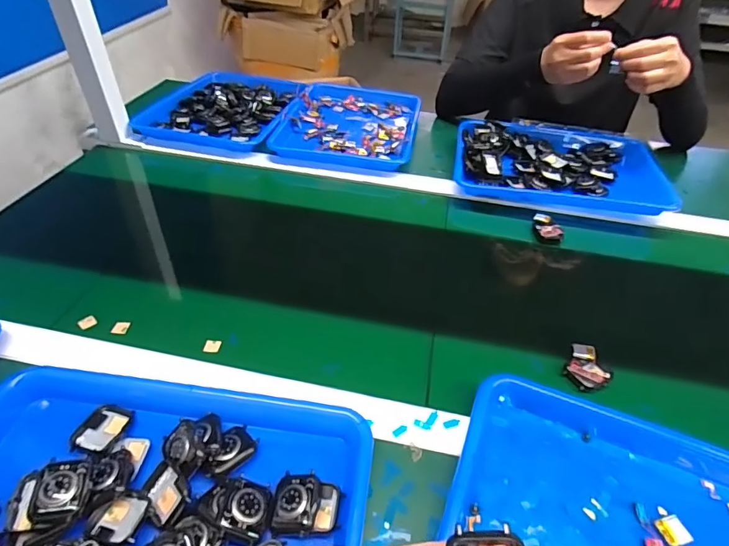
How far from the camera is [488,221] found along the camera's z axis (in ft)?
2.218

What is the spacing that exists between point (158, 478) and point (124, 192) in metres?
0.627

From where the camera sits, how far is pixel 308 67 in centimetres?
184.4

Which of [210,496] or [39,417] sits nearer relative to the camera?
[210,496]

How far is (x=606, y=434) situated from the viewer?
409 millimetres

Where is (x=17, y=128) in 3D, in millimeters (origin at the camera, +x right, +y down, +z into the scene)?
(-968, -402, 1253)

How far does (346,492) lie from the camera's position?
14.01 inches

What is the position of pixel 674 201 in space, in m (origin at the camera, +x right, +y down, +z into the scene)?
(0.452, -0.105, 0.658)

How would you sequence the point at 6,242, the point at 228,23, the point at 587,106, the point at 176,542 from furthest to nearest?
the point at 228,23 > the point at 587,106 > the point at 6,242 > the point at 176,542

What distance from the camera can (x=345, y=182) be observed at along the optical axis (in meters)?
0.755

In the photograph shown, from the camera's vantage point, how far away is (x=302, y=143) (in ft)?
2.613

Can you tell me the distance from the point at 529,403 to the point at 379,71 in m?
2.542

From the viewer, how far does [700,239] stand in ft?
2.162

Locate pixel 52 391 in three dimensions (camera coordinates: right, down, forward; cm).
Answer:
(-28.9, 10.9, 41.6)

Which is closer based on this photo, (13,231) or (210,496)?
(210,496)

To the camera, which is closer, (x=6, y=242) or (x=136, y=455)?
(x=136, y=455)

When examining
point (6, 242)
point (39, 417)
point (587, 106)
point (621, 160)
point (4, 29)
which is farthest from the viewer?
point (4, 29)

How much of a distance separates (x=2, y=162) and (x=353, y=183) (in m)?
1.118

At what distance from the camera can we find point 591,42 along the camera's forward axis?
2.182 ft

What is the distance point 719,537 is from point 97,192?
94.8 cm

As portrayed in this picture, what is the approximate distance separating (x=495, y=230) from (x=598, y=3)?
54.0 cm

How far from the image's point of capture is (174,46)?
5.790 ft

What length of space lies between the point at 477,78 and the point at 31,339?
0.847 meters
